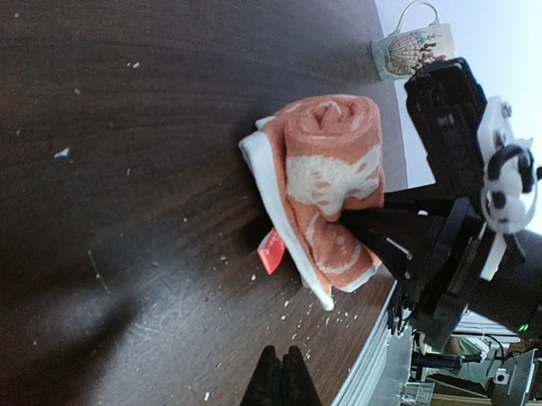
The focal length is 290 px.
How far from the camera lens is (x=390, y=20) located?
0.51 meters

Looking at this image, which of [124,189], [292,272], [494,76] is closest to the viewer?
[124,189]

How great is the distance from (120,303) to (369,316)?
1.101ft

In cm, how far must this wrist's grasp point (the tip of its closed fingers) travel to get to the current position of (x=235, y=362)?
6.7

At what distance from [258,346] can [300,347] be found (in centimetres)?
5.5

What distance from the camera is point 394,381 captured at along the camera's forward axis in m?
0.55

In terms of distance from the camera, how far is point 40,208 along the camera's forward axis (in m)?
0.07

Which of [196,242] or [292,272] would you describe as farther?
[292,272]

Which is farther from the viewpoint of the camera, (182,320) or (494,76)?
(494,76)

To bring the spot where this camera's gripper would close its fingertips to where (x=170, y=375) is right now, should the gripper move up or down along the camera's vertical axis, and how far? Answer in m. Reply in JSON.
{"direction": "down", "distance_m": 0.022}

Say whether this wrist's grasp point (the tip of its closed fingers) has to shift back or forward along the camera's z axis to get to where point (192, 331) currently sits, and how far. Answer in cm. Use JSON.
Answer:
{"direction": "forward", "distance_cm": 2.9}

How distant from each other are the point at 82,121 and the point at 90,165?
0.65 inches

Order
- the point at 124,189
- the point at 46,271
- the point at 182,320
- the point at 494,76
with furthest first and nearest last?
1. the point at 494,76
2. the point at 182,320
3. the point at 124,189
4. the point at 46,271

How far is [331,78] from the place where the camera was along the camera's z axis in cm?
25.8

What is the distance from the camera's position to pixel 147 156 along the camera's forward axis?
0.11 m

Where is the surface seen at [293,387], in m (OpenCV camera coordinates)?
(0.004, 0.047, 0.066)

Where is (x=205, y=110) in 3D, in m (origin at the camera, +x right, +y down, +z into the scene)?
(-0.036, -0.049, 0.131)

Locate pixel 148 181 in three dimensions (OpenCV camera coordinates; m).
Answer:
(-0.052, -0.012, 0.107)

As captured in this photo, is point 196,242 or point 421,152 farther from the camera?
point 421,152

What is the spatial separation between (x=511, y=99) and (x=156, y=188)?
70.4 cm

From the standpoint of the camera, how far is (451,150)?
0.09m

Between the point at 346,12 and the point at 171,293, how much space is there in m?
0.39

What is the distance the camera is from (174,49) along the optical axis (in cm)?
11.3

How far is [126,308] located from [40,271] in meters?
0.04

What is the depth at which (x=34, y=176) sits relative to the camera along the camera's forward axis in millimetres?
69

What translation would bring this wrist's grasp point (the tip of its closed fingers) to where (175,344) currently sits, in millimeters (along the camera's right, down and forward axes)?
(-48, 8, 21)

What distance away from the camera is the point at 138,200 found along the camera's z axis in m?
0.10
